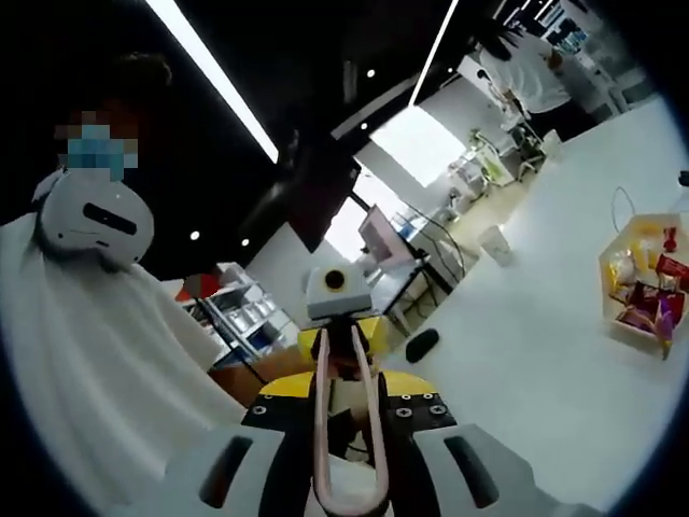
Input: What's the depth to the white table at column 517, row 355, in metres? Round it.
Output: About 0.26 m
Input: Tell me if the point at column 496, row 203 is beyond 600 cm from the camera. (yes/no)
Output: No
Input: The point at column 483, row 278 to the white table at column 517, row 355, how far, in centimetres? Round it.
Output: About 30 cm
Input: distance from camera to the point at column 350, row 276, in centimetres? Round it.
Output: About 27 cm
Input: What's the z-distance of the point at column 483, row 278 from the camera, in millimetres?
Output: About 521 mm
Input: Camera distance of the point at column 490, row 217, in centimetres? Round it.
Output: About 272 cm
